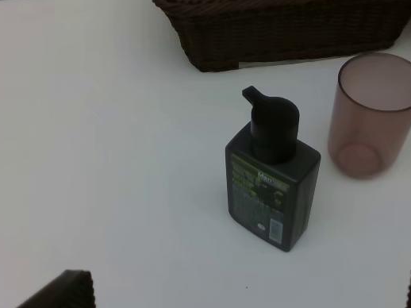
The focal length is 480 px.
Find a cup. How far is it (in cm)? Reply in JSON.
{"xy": [375, 115], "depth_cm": 36.2}
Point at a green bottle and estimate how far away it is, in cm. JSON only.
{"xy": [272, 182], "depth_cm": 33.0}
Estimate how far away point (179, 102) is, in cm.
51.4
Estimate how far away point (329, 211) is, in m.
0.425
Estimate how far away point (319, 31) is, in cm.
50.4
